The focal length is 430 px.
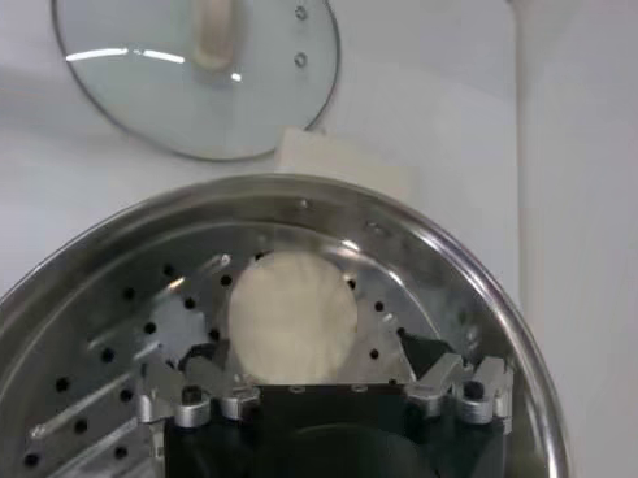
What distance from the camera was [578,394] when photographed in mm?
450

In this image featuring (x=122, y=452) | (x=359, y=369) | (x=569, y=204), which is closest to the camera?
(x=122, y=452)

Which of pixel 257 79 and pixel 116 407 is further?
pixel 257 79

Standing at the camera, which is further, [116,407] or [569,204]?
[569,204]

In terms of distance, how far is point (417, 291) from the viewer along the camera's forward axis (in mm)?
269

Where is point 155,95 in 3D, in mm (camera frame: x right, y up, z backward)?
(-156, 136, -400)

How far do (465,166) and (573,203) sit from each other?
0.122m

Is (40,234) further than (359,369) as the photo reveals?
Yes

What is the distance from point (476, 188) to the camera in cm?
52.0

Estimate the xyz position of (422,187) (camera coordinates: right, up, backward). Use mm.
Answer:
(117, 58, -492)

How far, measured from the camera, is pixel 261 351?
24.1 centimetres

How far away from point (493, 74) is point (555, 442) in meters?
0.473

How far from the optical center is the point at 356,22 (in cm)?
50.2

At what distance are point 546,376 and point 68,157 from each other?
40.2cm

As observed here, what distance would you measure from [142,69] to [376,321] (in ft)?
1.055

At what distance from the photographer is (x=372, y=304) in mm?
269

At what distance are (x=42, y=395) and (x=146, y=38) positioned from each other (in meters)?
0.341

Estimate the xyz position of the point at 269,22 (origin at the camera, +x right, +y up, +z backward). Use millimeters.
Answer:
(-53, 230, -456)

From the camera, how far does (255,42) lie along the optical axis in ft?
1.464

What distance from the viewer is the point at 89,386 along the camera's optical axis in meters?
0.211

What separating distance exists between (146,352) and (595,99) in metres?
0.519

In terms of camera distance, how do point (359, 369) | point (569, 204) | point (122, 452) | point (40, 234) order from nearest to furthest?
1. point (122, 452)
2. point (359, 369)
3. point (40, 234)
4. point (569, 204)

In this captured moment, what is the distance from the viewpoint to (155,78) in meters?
0.403
